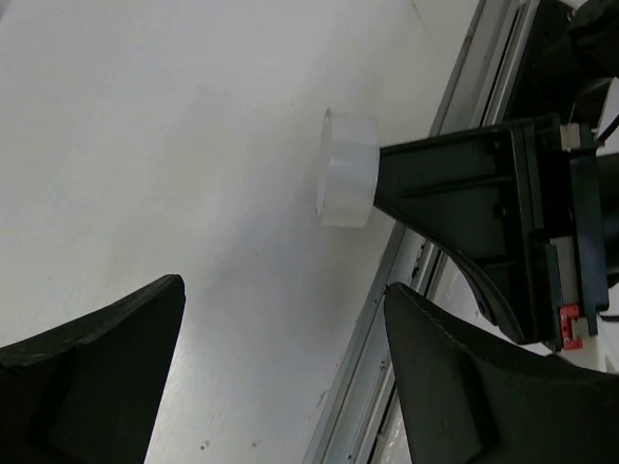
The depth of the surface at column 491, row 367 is 7.1 cm.
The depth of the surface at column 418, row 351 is 10.6 cm.
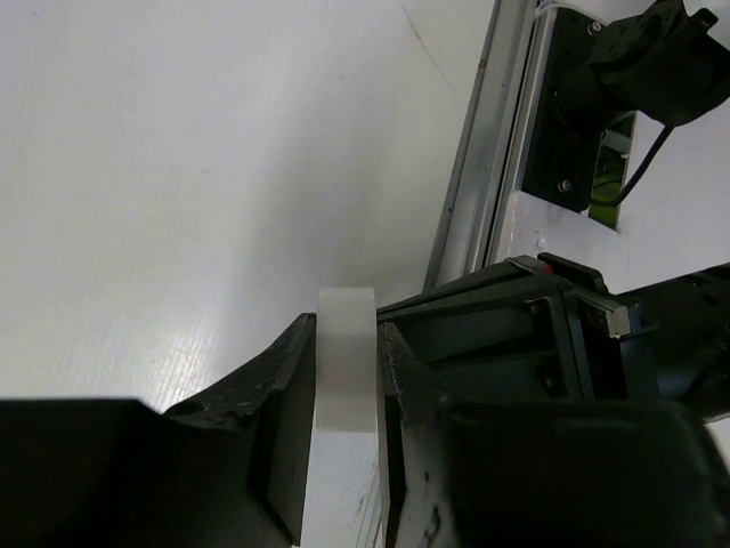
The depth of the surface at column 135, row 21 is 34.0 cm.
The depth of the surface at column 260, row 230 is 35.3 cm.
